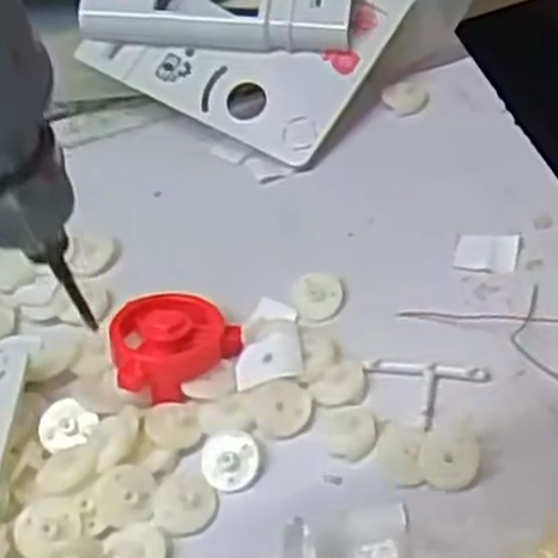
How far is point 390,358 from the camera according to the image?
1.317 feet

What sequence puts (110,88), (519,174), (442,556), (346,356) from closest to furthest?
(442,556)
(346,356)
(519,174)
(110,88)

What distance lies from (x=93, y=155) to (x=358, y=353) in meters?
0.21

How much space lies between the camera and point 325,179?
0.48 m

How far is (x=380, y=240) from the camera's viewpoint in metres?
0.45

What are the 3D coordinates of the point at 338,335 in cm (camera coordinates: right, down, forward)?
(2.6, 2.4, 41.5)

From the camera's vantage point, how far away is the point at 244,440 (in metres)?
0.39

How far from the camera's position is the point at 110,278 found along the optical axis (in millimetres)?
465

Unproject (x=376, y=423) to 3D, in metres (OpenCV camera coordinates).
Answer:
(0.039, 0.058, 0.386)

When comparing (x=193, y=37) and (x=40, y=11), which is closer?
(x=193, y=37)

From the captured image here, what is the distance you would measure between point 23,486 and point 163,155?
7.68 inches

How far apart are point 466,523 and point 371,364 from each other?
82 millimetres

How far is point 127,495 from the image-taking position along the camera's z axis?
381mm

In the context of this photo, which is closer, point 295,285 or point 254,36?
point 295,285

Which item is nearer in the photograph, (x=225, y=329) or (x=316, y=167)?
(x=225, y=329)

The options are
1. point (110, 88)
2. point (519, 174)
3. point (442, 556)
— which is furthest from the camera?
point (110, 88)

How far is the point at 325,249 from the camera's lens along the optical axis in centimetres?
44.7

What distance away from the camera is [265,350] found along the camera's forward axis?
40.8 cm

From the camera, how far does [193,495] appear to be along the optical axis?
0.38 meters

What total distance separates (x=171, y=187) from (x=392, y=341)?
0.517 feet

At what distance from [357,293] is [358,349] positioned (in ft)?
0.10

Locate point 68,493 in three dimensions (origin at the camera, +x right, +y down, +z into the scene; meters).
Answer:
(-0.079, 0.081, 0.380)

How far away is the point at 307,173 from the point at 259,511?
180mm
